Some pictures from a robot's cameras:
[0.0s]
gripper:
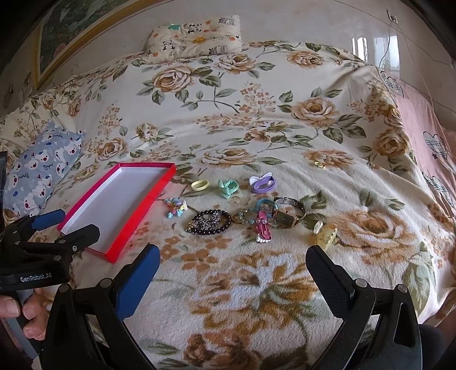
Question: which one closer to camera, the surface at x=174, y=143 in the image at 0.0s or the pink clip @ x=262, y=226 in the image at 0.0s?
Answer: pink clip @ x=262, y=226 in the image at 0.0s

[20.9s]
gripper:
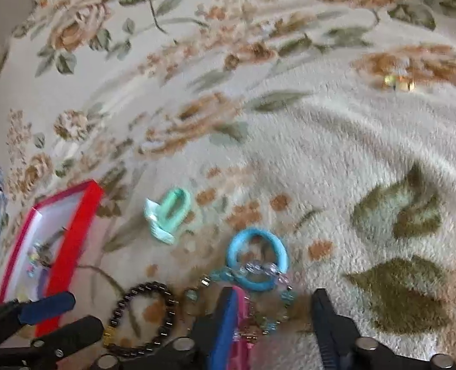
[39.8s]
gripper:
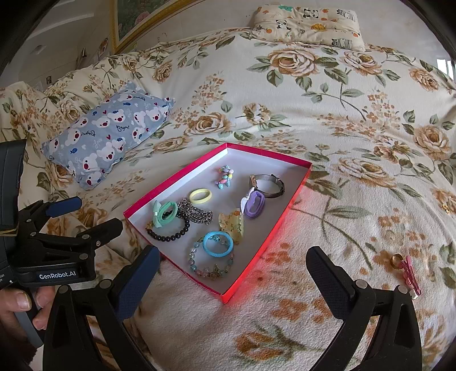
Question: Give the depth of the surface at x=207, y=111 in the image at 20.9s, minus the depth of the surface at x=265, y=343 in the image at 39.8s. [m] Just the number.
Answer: 0.184

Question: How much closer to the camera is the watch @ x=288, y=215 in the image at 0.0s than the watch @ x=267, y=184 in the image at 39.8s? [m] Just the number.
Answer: 0.064

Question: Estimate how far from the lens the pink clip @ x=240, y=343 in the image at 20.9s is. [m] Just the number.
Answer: 0.107

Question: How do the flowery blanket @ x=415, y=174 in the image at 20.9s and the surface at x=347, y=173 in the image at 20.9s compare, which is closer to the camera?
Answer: flowery blanket @ x=415, y=174 in the image at 20.9s

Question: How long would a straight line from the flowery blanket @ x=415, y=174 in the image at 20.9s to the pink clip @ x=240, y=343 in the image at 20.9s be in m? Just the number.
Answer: 0.136

